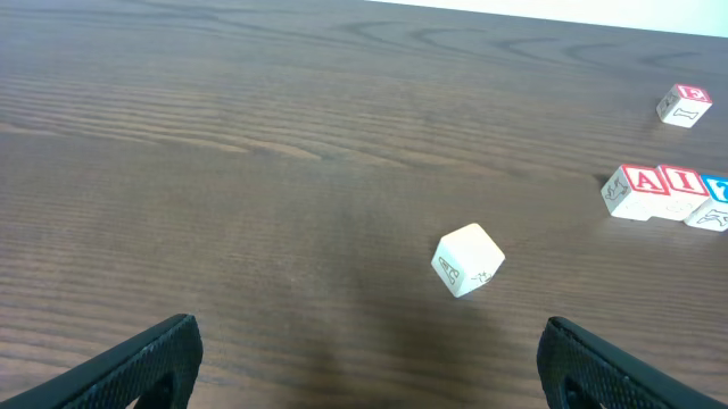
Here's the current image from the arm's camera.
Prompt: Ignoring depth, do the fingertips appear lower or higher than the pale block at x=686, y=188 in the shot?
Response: Lower

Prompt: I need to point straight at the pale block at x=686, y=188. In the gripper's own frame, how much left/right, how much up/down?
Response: 244 mm to the right and 38 mm down

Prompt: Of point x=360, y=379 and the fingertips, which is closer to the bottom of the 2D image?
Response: Point x=360, y=379

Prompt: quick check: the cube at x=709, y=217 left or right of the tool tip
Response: Right

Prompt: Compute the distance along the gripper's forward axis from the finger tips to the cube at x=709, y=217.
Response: 182 mm

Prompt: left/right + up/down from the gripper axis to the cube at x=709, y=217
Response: 268 mm to the right and 62 mm down

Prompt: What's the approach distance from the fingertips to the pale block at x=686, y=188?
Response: 186 mm

